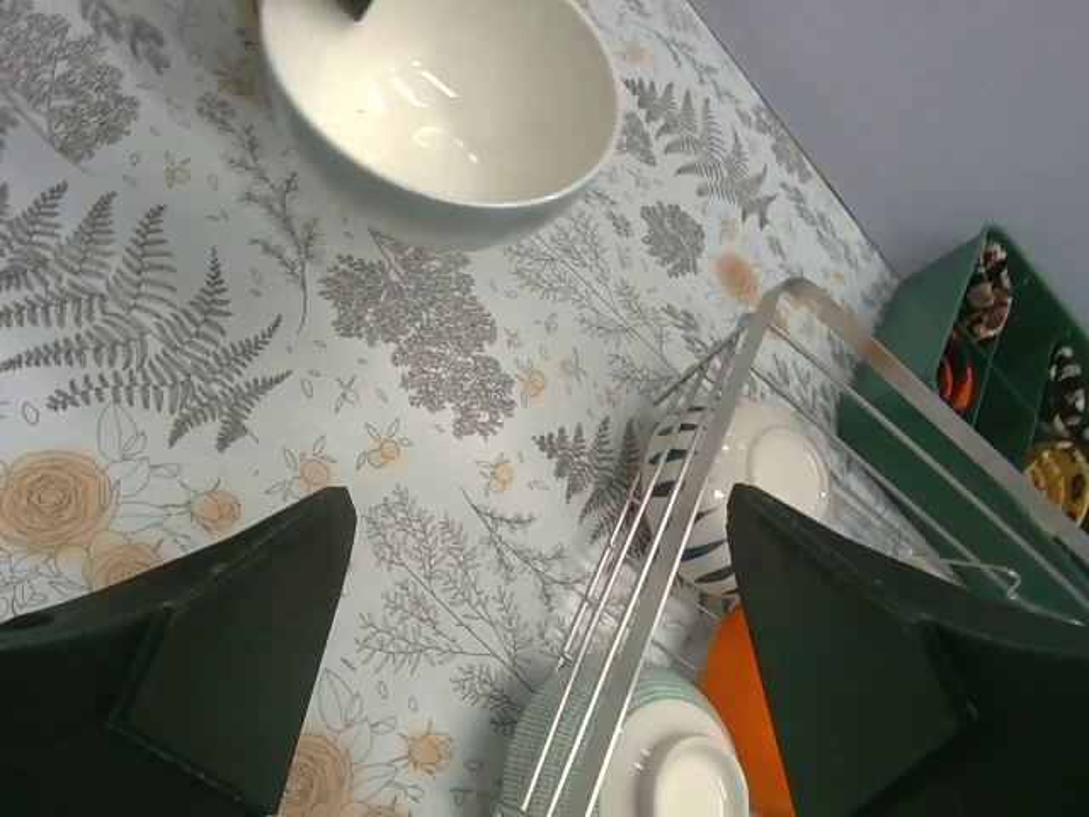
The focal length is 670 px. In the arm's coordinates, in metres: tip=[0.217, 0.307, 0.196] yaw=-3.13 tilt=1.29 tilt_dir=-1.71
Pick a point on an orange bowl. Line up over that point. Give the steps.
Orange bowl: at (732, 685)
Spot straight below the gripper: (361, 591)
Gap right in the image ≈ 0.175 m
Gap up in the image ≈ -0.038 m
Image right, in the arm's axes = (cos(yaw), sin(yaw)) = (cos(-3.13), sin(-3.13)) = (-1.000, -0.012)
Image up, in the arm's axes = (-sin(yaw), cos(yaw)) = (0.012, -1.000)
Move = gap right · image right + gap up · image up = 0.175 · (-1.000, -0.012) + (-0.038) · (0.012, -1.000) = (-0.175, 0.036) m
New position = tip + move = (0.217, 0.307) + (-0.175, 0.036) = (0.042, 0.343) m
Length of the move = √((-0.175)² + 0.036²) = 0.179 m
Lined up to begin with (within 0.02 m)? 0.179 ≥ 0.02, so no
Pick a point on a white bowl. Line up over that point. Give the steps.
White bowl: at (460, 119)
Spot straight below the gripper: (361, 591)
Gap right in the image ≈ -0.002 m
Gap up in the image ≈ 0.174 m
Image right, in the arm's axes = (cos(yaw), sin(yaw)) = (cos(-3.13), sin(-3.13)) = (-1.000, -0.012)
Image up, in the arm's axes = (-sin(yaw), cos(yaw)) = (0.012, -1.000)
Move = gap right · image right + gap up · image up = -0.002 · (-1.000, -0.012) + 0.174 · (0.012, -1.000) = (0.004, -0.174) m
New position = tip + move = (0.217, 0.307) + (0.004, -0.174) = (0.221, 0.133) m
Length of the move = √(0.004² + (-0.174)²) = 0.174 m
Lined up to begin with (within 0.02 m)? 0.174 ≥ 0.02, so no
